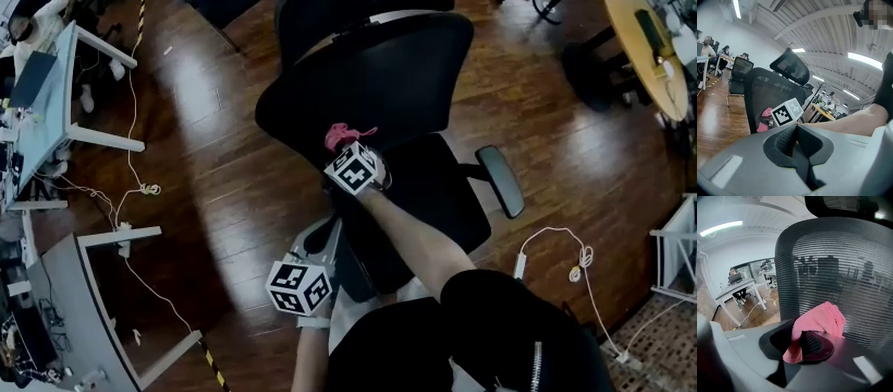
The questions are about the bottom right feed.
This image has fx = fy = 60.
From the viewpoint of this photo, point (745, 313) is 124 cm away.
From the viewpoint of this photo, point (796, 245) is 9 cm away.
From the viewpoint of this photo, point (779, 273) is 13 cm away.
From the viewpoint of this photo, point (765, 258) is 265 cm away.
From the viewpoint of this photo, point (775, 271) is 149 cm away.
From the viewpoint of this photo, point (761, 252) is 236 cm away.
